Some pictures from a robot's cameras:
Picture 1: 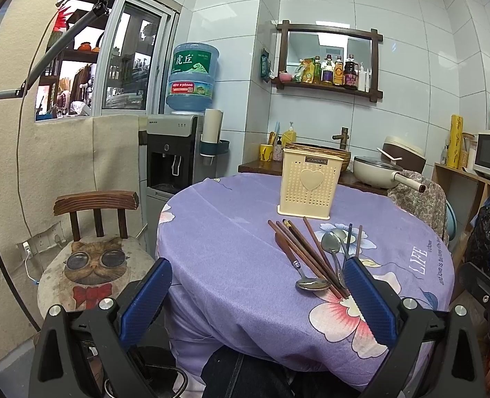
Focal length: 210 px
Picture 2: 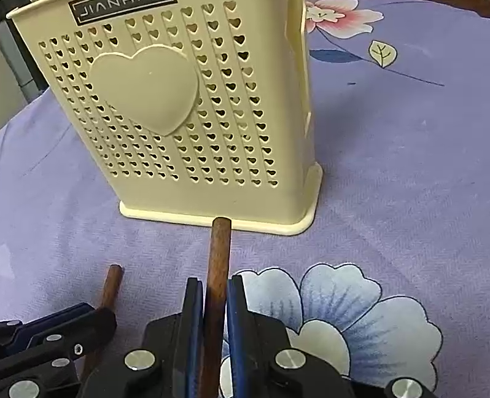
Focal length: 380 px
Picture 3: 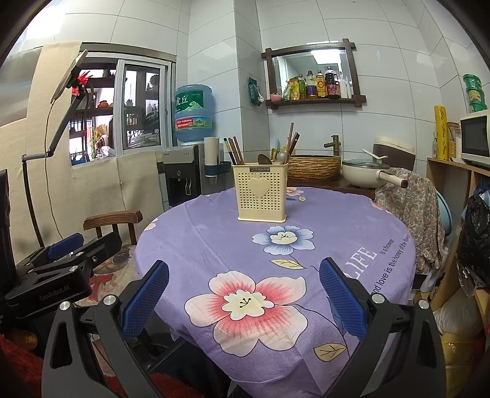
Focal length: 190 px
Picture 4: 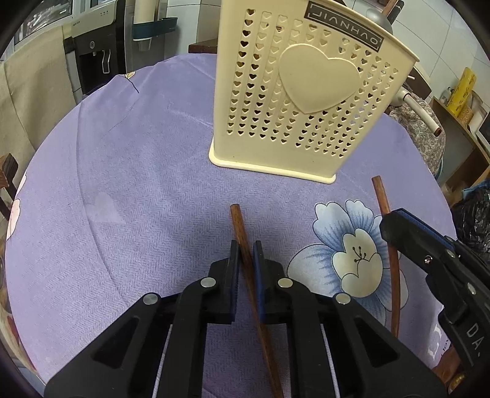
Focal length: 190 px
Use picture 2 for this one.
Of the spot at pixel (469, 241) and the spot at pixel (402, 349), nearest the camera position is the spot at pixel (402, 349).
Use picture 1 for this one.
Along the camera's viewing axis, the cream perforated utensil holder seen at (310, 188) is 48.4 cm out.
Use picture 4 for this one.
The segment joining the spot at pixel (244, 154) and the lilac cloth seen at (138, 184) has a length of 9.7 cm.
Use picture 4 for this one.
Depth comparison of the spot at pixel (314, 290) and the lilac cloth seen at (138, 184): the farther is the lilac cloth seen at (138, 184).
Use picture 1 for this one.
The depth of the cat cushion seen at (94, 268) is 37.7 cm.
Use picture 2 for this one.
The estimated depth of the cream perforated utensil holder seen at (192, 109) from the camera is 16.8 cm.
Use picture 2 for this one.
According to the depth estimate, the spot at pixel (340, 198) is 22.6 cm from the camera.
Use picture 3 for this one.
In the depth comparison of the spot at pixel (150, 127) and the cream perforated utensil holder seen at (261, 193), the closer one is the cream perforated utensil holder seen at (261, 193).
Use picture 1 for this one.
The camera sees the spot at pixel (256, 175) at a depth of 84.2 cm.
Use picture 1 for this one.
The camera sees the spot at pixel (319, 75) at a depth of 117.6 cm.
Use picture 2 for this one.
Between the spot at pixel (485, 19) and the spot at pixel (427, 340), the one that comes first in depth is the spot at pixel (427, 340).
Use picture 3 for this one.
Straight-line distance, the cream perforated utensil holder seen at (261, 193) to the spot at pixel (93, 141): 115.7 cm.
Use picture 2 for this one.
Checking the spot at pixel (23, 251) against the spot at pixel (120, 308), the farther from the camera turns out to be the spot at pixel (23, 251).
